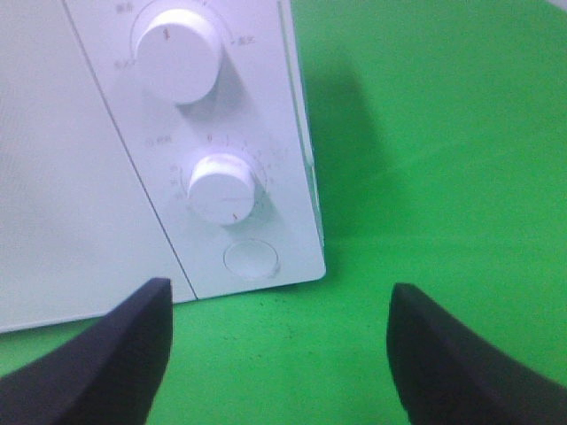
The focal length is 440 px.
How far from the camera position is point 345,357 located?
0.27 m

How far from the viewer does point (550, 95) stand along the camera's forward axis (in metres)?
0.48

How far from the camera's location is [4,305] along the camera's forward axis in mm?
303

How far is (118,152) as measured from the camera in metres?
0.24

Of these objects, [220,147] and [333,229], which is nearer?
[220,147]

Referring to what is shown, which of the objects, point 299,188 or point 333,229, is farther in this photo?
point 333,229

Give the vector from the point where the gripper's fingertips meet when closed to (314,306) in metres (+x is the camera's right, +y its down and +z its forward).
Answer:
(0.021, 0.044, 0.181)

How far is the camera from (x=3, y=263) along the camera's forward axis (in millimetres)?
283

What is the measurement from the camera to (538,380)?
77 millimetres

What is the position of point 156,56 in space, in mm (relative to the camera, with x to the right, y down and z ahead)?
(-55, -61, 193)

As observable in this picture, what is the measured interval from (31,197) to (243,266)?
0.13m

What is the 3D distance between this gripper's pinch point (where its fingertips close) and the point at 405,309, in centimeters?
3.2

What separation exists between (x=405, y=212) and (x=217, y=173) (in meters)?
0.19

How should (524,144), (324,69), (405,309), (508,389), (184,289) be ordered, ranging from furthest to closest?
1. (324,69)
2. (524,144)
3. (184,289)
4. (405,309)
5. (508,389)

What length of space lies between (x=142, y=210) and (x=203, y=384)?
0.11 m

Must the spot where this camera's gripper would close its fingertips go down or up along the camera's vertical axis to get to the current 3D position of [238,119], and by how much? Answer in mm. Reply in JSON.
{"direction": "up", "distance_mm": 71}

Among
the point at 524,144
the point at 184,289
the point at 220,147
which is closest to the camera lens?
the point at 220,147

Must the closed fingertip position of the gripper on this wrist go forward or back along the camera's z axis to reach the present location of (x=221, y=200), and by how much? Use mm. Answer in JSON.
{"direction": "forward", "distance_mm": 119}

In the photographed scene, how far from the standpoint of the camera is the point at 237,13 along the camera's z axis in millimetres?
198

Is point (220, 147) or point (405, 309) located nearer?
point (405, 309)

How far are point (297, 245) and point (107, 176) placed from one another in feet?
0.39

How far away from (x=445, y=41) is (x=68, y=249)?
56.1 cm

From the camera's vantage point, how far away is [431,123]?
18.49 inches

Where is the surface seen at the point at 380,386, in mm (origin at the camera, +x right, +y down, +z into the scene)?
(55, 107, 253)

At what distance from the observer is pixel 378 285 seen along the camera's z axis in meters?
0.31

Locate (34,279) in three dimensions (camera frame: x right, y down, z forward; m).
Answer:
(-0.162, 0.054, 0.292)

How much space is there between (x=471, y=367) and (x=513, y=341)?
8.35 inches
